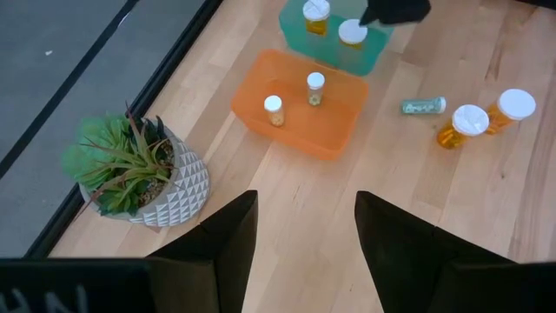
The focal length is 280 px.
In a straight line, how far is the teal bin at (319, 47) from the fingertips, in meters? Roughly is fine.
0.44 m

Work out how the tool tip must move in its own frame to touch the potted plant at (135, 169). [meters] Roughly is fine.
left 0.17 m, down 0.06 m, forward 0.19 m

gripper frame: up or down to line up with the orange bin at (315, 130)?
down

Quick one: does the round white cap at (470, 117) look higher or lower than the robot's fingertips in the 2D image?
higher

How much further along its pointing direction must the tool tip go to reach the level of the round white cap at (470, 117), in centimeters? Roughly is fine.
29 cm

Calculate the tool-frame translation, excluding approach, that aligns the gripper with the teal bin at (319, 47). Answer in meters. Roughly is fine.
right 0.06 m, up 0.07 m

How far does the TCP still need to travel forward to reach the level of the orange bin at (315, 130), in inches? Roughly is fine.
14 in

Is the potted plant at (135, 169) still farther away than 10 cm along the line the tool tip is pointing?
yes

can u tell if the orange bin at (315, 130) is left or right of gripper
right

